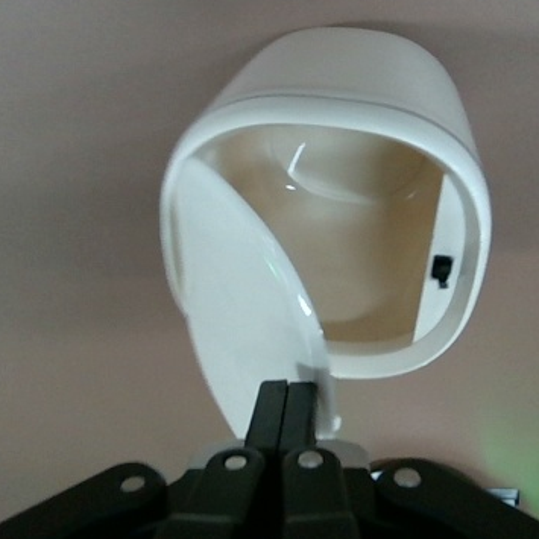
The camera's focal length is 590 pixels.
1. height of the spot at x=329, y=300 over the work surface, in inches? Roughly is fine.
4 in
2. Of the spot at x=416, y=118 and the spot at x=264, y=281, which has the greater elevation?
the spot at x=264, y=281
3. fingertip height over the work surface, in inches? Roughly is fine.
9 in
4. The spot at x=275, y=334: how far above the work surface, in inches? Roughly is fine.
8 in
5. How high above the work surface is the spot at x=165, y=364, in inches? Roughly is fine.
0 in
